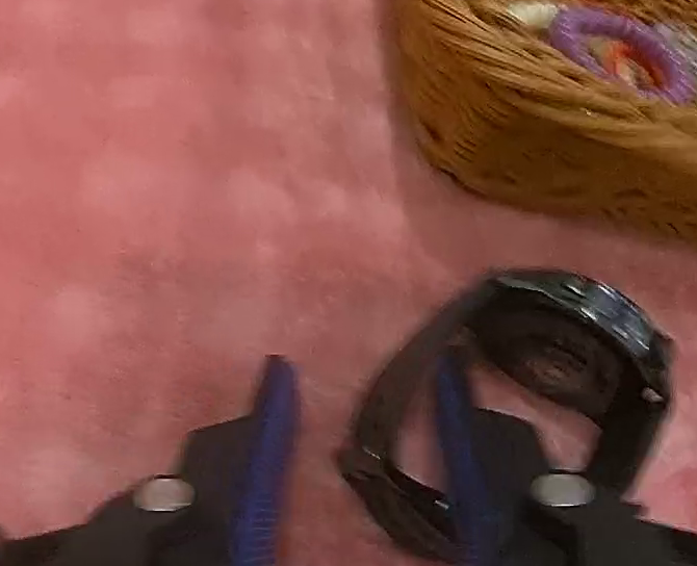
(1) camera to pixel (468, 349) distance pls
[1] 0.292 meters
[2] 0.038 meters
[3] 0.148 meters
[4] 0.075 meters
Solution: 3
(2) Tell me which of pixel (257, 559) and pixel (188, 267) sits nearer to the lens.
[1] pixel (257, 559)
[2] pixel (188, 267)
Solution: 1
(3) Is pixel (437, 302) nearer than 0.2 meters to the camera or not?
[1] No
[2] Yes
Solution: 2
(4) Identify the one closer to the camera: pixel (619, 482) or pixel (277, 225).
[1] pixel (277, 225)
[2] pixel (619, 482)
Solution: 2
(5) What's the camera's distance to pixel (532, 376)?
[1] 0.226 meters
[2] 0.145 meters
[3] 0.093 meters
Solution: 2
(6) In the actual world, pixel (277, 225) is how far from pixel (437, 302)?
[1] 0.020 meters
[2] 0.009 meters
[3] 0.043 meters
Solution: 3
